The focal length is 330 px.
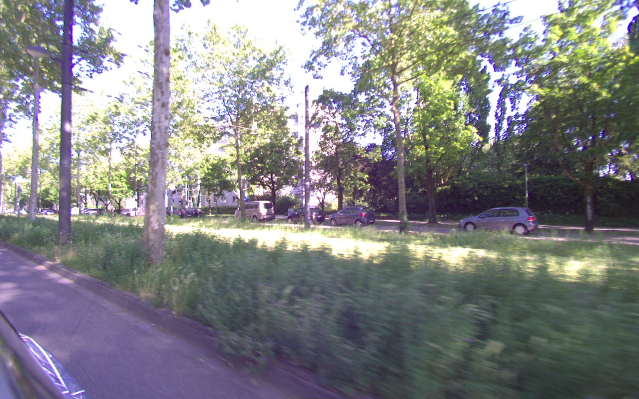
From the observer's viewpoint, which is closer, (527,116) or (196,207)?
(527,116)

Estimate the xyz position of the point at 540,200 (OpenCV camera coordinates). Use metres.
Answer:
(18.14, 0.14, 26.68)

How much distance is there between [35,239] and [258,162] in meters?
26.1

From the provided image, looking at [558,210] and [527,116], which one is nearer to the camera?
[527,116]

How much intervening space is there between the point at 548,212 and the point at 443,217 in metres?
7.95

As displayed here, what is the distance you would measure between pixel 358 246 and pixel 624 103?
16.2m

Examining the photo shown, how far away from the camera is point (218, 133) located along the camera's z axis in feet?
85.2

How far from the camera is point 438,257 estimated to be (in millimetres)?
8498

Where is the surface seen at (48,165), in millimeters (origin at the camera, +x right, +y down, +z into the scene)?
(-44462, -5288, 55547)

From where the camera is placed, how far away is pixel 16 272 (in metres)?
7.67

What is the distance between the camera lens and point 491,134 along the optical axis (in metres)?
31.1

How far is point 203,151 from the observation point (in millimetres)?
66047

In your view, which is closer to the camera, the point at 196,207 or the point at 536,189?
the point at 536,189

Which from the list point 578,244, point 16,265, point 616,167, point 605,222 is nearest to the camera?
point 16,265

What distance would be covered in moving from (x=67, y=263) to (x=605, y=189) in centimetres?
3081

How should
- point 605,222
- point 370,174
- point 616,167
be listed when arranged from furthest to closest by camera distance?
point 370,174, point 616,167, point 605,222

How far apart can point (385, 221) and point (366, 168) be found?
7.36 meters

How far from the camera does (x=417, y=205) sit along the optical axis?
1317 inches

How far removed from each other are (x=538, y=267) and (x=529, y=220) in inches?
512

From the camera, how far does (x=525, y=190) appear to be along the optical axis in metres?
26.5

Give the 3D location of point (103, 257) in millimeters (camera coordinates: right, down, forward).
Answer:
(-5251, 1423, 8240)

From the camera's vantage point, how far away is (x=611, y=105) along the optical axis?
17.1 meters

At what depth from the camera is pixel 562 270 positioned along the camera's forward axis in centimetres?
672
